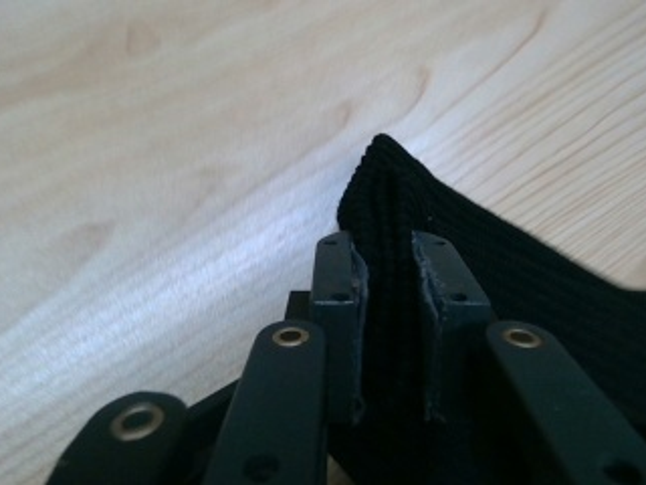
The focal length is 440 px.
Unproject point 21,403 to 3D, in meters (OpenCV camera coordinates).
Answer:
(-0.071, 0.038, 0.105)

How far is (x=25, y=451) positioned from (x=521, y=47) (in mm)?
200

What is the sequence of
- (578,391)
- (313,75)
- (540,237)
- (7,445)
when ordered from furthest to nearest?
(313,75) > (540,237) > (7,445) > (578,391)

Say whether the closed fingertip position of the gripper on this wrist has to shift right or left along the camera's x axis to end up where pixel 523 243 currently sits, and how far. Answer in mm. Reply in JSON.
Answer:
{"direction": "right", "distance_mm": 41}

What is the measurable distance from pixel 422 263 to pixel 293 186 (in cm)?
5.6

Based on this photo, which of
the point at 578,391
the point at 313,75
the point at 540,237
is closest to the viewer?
the point at 578,391

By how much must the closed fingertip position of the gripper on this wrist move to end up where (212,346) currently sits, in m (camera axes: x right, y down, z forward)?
(-0.042, 0.019, 0.000)

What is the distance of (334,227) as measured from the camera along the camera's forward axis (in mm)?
122

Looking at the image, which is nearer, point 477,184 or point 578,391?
point 578,391

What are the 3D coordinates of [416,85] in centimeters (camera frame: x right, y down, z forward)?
(3.3, -5.5, 15.3)

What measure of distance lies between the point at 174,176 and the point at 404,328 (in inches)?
3.22

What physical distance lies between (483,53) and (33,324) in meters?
0.169

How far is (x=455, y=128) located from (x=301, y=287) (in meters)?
0.077

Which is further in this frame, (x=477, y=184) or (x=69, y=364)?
(x=477, y=184)

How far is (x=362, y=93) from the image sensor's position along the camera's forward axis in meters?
0.150

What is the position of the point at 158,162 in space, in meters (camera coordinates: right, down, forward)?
(-0.049, -0.024, 0.133)

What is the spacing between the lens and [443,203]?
0.397 ft

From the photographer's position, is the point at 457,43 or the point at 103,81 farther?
the point at 457,43

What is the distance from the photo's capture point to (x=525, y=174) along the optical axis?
143 mm

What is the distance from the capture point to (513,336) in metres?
0.070

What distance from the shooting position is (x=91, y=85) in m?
0.141

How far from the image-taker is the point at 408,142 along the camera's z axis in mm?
144

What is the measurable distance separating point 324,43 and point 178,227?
85 millimetres

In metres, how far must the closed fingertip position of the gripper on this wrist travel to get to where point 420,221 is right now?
0.018

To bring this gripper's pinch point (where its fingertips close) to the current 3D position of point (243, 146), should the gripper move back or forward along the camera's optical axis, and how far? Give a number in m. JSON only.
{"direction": "forward", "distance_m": 0.024}

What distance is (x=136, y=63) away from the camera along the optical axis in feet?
0.479

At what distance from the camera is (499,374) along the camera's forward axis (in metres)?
0.063
